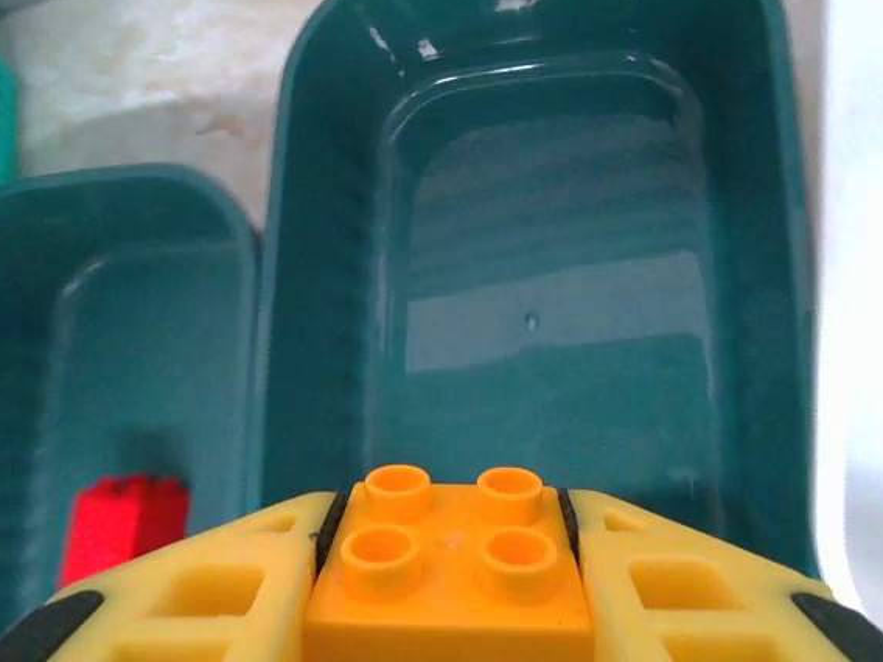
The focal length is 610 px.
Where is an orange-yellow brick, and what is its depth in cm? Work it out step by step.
Location: (439, 572)
Edges: (327, 564), (574, 564)
Apparent size = 574 - 327 = 247 px
Real size ≈ 3.1 cm
Distance from the camera = focal length * real size / apparent size = 610 * 3.1 / 247 = 7.7 cm
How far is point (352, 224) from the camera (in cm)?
25.3
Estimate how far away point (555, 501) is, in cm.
8.9
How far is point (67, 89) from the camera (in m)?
0.342
